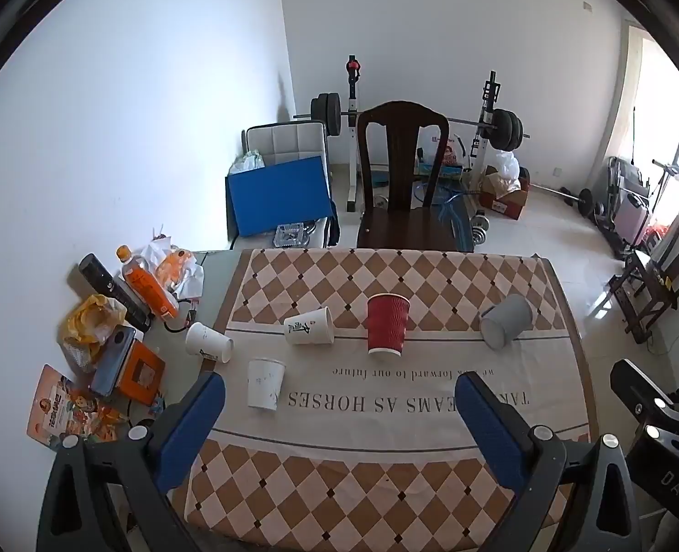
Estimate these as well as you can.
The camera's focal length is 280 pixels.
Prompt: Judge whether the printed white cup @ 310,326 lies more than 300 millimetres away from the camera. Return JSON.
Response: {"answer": true}

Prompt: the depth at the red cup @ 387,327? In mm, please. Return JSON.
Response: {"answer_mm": 501}

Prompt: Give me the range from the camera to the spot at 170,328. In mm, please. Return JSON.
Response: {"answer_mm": 601}

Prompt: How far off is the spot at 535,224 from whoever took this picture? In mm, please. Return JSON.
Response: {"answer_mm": 1892}

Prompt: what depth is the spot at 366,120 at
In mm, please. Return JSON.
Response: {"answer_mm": 1102}

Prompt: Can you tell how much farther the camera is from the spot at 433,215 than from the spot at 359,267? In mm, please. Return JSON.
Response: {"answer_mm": 652}

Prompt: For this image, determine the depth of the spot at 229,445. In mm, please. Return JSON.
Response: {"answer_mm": 424}

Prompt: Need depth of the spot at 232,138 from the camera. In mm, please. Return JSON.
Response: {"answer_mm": 1121}

